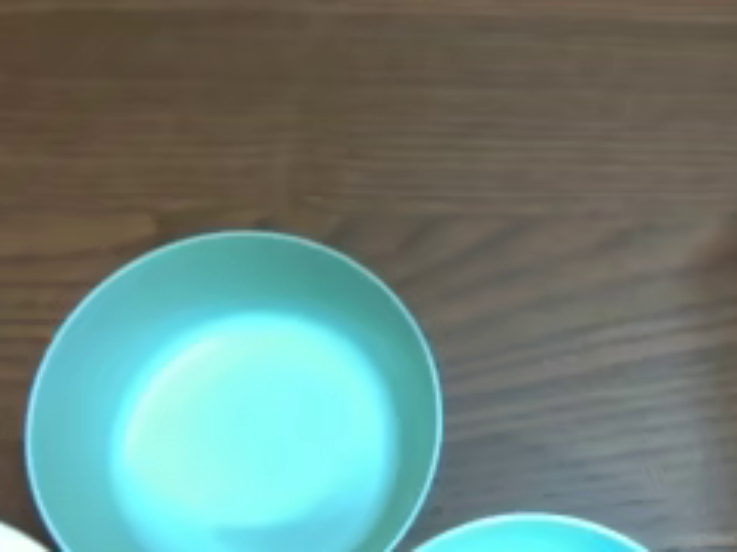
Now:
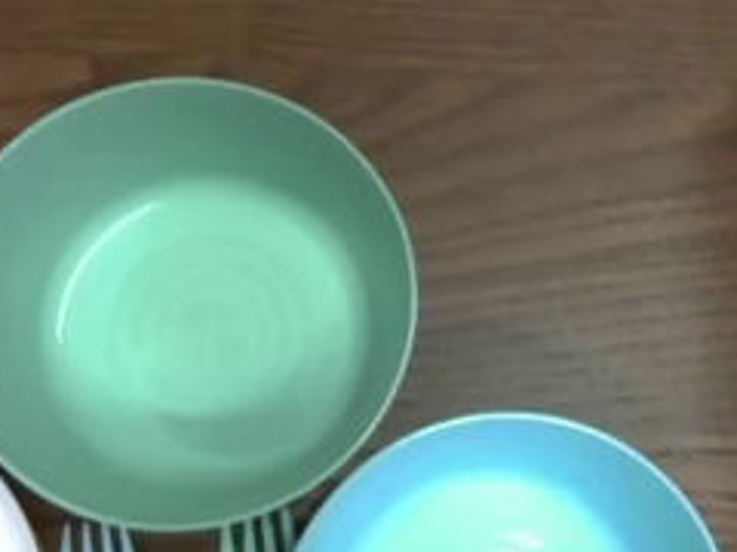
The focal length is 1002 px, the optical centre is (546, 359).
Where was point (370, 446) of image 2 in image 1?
[400, 549]
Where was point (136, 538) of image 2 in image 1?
out of view
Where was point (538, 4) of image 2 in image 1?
[545, 154]
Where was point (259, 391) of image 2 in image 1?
[303, 503]
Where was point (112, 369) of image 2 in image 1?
[173, 487]
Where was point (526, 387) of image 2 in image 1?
[543, 494]
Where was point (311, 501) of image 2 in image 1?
out of view
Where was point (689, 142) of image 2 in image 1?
[684, 269]
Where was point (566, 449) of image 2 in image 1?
[579, 547]
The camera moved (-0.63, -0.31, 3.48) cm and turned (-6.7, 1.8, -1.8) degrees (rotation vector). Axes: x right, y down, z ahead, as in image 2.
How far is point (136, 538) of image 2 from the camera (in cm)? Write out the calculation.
Same point in image 1: out of view, so can't triangulate
Estimated depth ≈ 28.7 cm
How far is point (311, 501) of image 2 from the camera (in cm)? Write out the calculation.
Same point in image 1: out of view, so can't triangulate
Estimated depth ≈ 29.6 cm
